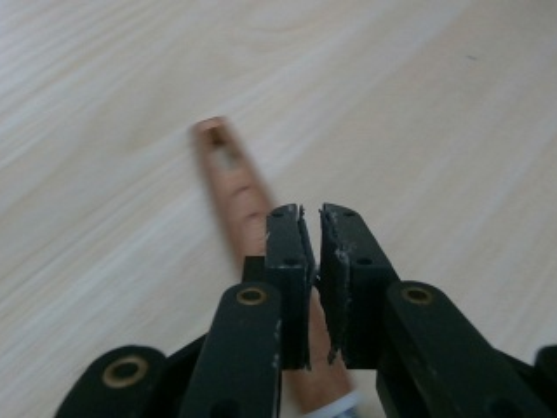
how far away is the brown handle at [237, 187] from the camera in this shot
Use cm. About 15.4 cm
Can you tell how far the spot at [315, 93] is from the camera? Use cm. About 17.6 cm
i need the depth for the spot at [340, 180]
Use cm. About 16.5 cm
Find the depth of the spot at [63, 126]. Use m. About 0.159 m
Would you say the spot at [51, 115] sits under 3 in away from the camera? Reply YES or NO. NO
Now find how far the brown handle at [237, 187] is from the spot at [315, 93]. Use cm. About 6.1 cm
